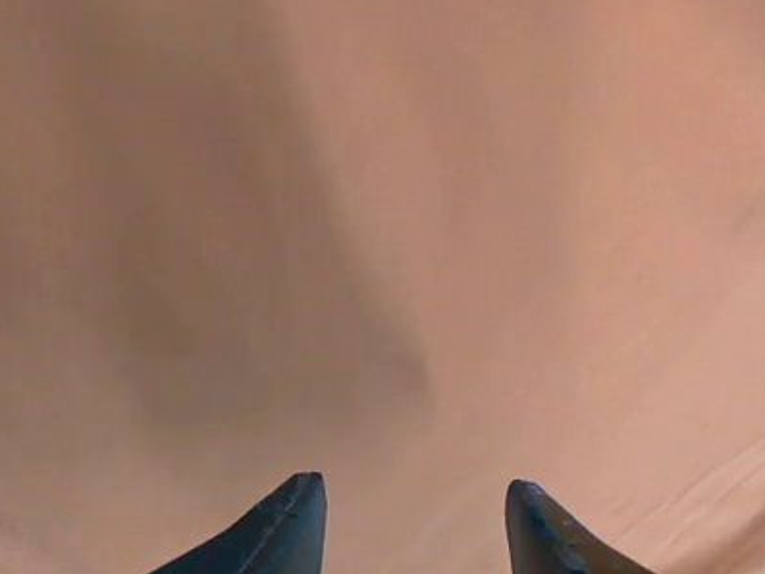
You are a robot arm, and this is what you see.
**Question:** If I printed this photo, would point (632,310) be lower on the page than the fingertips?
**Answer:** no

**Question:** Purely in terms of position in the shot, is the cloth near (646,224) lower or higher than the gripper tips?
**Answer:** higher

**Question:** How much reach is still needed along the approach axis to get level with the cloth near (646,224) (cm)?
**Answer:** 6.1

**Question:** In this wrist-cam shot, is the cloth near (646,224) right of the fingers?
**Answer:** yes

